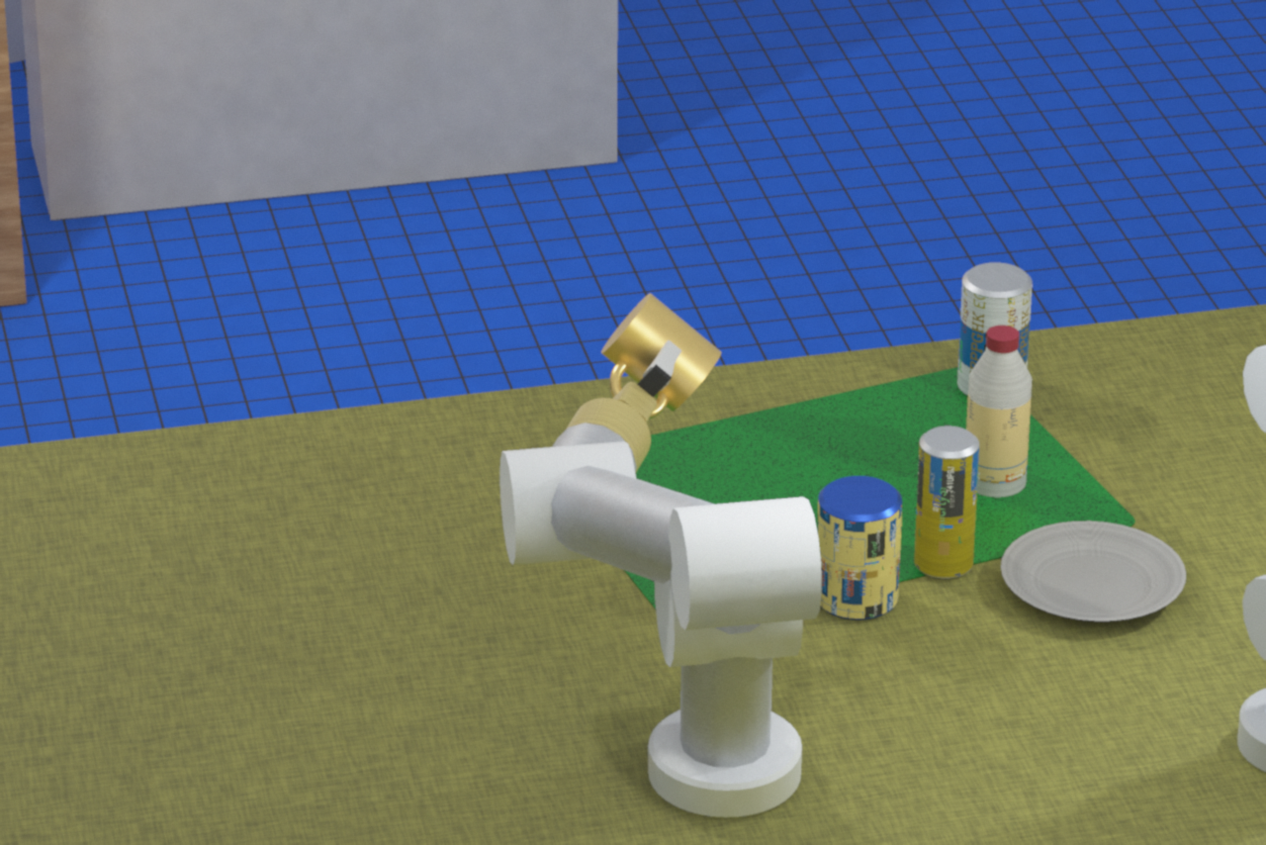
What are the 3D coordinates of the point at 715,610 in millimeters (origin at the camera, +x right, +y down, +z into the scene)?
(65, 149, 3551)

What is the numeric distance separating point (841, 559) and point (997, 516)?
0.241 meters

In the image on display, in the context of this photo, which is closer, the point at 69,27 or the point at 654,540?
the point at 654,540

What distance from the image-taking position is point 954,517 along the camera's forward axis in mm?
3998

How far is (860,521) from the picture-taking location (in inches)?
154.31

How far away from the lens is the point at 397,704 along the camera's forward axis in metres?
3.863

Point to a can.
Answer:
(947, 502)

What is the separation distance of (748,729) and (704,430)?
599 mm

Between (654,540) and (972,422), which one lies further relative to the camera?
(972,422)

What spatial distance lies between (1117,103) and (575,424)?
8.166ft

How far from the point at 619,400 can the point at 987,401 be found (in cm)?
38.5

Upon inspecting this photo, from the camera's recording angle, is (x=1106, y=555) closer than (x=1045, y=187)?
Yes

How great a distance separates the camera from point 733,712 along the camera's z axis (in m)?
3.697

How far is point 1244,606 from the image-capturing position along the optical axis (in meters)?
3.752

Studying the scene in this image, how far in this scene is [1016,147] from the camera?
240.81 inches

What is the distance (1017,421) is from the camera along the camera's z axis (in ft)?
13.516

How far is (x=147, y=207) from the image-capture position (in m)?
5.941

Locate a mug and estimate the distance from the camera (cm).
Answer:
(647,344), 401.2 cm

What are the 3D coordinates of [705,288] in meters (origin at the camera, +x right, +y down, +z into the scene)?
(0.094, -0.173, 5.775)
